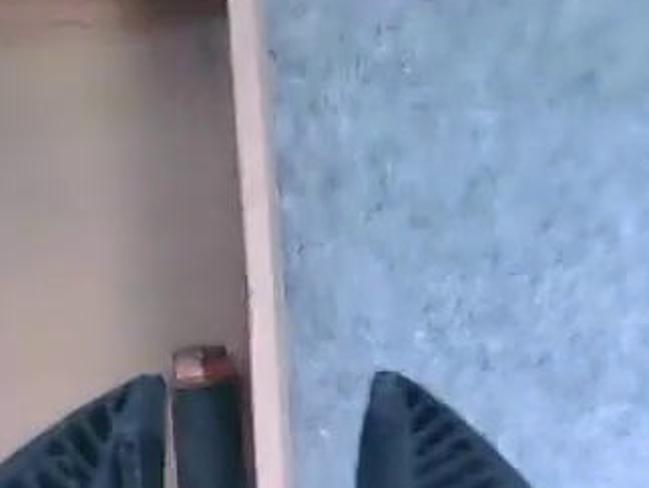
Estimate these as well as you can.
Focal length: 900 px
I'd like the distance from the camera to the spot at (x=348, y=53). I need it in cm. Number only.

26.0

From where this photo was taken, how far away is the spot at (x=59, y=310)? I need it in cm. Number only.

25.6

What's the camera's distance to the spot at (x=583, y=482)? I need it in cm. Number only.

23.8

Give the 3D distance separating the spot at (x=135, y=169) and the spot at (x=197, y=304). I need it in cm. Number only.

4.3

Estimate depth: the spot at (x=529, y=324). I need it in cm. Number only.

24.7

